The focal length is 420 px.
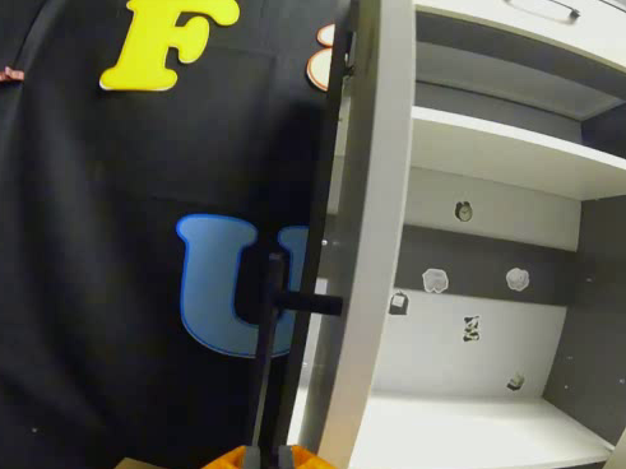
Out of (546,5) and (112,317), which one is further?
(112,317)

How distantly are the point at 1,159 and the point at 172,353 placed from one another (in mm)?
599

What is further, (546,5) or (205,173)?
(205,173)

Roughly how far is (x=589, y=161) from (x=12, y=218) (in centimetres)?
100.0

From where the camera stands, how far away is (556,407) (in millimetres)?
625

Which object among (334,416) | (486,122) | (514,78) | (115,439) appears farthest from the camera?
(115,439)

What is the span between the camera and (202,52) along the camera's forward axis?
79.4cm

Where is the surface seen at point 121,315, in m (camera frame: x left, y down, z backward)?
(0.383, 0.183, -0.739)

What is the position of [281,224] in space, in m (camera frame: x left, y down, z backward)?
(0.062, -0.021, -0.793)

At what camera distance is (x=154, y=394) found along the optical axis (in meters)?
0.744

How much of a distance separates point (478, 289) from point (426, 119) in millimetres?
444

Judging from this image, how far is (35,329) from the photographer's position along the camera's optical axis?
0.694 metres

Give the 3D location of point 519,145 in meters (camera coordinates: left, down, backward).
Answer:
(-0.232, -0.114, -0.405)

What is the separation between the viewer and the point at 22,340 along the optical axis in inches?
26.72

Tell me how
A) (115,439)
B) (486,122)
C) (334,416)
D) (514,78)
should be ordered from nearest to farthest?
(334,416) → (486,122) → (514,78) → (115,439)

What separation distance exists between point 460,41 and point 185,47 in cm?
59.4

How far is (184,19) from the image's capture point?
80.2cm

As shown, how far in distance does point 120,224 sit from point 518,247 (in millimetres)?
773

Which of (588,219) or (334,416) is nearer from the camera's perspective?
(334,416)

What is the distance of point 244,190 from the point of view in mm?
787

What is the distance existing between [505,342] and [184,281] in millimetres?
641

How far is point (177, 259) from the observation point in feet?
2.506

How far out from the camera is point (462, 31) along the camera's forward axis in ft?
1.475
